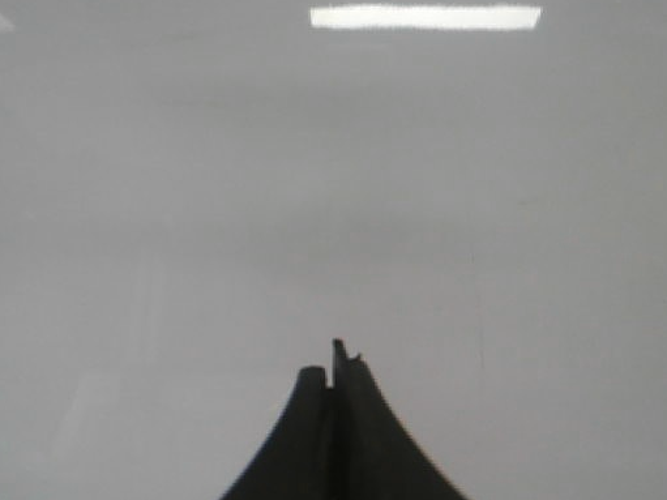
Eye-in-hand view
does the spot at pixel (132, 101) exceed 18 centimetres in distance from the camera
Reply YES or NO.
YES.
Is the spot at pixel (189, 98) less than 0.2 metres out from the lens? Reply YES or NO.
NO.
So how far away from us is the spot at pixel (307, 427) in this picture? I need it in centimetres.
9.0 centimetres.
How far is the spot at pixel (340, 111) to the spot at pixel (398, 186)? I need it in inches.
2.0 inches.
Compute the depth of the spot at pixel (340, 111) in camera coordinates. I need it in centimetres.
34.6 centimetres.
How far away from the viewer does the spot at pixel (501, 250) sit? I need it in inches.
14.3 inches.
